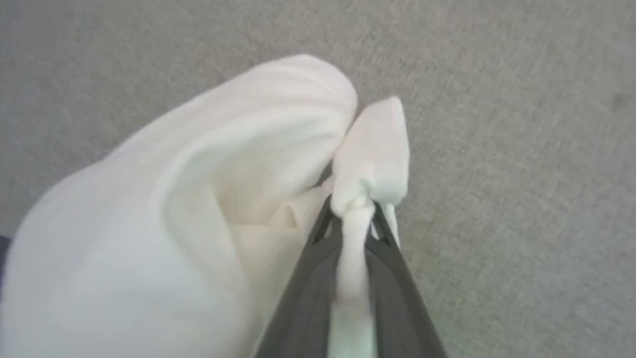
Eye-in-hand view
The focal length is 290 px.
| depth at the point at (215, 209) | 11.0 centimeters. |
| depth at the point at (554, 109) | 11.3 centimeters. |
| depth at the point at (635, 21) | 11.4 centimeters. |
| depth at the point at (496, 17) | 12.0 centimeters. |
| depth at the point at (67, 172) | 13.5 centimeters. |
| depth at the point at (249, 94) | 11.0 centimeters. |
